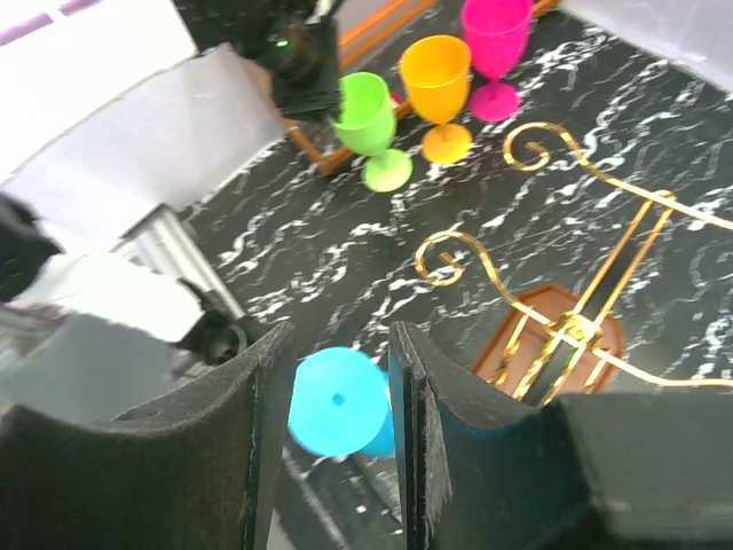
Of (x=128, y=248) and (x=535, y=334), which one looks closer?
(x=535, y=334)

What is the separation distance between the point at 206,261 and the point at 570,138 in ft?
1.929

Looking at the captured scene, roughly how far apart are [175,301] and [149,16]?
29.1 centimetres

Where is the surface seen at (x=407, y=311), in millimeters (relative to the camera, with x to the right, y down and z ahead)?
(54, 43, 617)

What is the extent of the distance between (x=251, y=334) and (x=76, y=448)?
2.050 feet

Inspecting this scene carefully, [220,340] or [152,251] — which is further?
[152,251]

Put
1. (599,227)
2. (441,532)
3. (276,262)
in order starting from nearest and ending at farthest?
(441,532) < (599,227) < (276,262)

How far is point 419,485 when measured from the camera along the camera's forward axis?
4.40 inches

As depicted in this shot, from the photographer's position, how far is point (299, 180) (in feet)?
2.435

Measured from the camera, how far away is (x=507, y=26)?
58.6cm

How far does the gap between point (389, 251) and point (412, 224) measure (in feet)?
0.175

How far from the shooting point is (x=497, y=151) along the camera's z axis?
2.198 ft

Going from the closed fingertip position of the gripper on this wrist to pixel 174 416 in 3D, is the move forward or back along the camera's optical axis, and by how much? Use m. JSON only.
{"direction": "back", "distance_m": 0.075}

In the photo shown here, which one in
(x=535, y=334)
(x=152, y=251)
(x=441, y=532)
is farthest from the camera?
(x=152, y=251)

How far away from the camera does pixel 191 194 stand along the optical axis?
814mm

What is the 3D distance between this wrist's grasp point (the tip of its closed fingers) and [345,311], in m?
0.491

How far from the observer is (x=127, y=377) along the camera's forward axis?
691mm

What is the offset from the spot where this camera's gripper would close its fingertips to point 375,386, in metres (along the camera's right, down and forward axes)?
(0.013, 0.058, 0.166)

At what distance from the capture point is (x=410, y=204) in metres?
0.674

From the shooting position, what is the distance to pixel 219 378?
0.097 metres

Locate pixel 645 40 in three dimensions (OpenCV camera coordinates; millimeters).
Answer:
(419, -360, 672)

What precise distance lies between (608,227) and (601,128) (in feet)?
0.519

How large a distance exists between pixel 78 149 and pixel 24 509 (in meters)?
0.741

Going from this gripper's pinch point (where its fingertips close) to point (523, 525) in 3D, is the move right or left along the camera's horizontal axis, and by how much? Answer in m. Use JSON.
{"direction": "right", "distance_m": 0.026}

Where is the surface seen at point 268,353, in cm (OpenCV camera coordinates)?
(-2.6, 1.9, 11.8)

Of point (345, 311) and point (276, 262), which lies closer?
point (345, 311)

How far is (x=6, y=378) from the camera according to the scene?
748 millimetres
